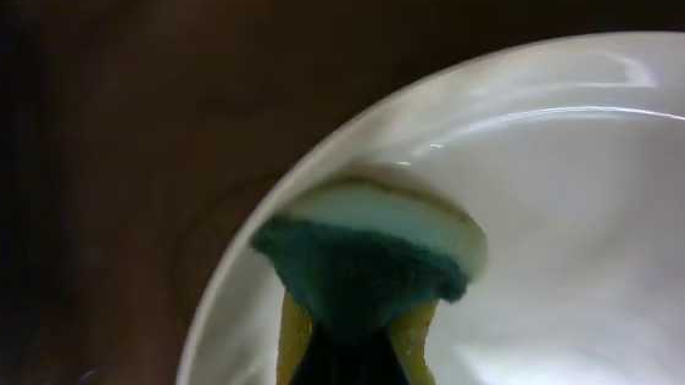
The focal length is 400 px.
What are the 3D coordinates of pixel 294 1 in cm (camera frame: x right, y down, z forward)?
(-1.3, -5.0, 10.4)

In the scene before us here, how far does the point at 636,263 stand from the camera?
0.296ft

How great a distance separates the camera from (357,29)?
102 millimetres

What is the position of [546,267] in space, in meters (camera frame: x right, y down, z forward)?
(0.049, 0.018, 0.094)

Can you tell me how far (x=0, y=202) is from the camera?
4.63 inches

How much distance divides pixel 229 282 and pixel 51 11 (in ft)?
0.299

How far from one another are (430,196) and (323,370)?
47 millimetres

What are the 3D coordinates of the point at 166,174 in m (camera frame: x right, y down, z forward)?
(-0.049, -0.005, 0.111)

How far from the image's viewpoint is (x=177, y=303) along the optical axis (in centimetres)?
11.2

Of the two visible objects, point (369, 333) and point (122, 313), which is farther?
point (122, 313)

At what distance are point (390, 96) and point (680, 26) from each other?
7.2cm

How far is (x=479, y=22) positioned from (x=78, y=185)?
11.8 centimetres

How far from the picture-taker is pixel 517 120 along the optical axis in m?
0.089

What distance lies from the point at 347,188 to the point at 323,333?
3.3 cm

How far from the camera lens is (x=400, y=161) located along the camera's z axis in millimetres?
94

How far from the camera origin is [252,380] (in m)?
0.109

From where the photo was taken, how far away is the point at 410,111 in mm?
90

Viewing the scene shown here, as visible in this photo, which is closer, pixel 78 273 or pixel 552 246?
pixel 552 246

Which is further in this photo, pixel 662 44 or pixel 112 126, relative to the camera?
pixel 112 126

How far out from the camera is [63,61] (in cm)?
11.3

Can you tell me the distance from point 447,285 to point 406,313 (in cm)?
1.3
